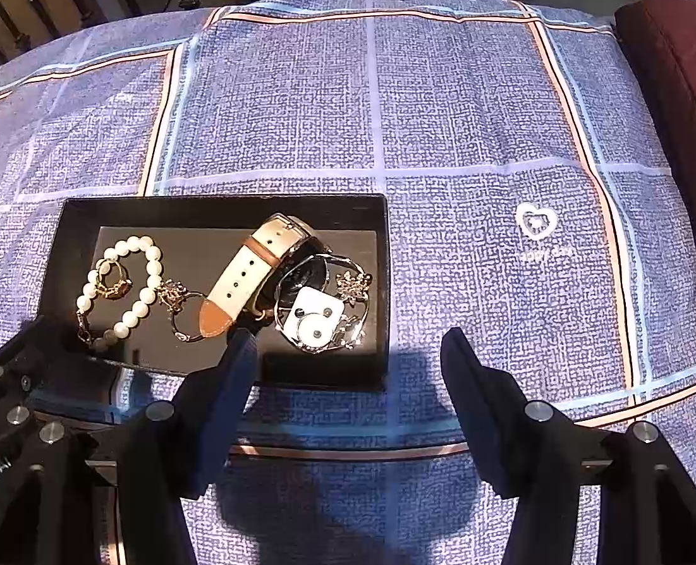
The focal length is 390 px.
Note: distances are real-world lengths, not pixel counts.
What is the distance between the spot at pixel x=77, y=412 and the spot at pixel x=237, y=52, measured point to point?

30.4 centimeters.

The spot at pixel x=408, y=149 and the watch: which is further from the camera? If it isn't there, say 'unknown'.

The spot at pixel x=408, y=149.

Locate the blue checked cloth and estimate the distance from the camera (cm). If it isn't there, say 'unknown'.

x=411, y=110, 25.7 centimeters

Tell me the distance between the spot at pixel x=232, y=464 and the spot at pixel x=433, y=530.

11.6 centimeters.

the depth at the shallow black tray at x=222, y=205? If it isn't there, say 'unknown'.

20.3 centimeters.

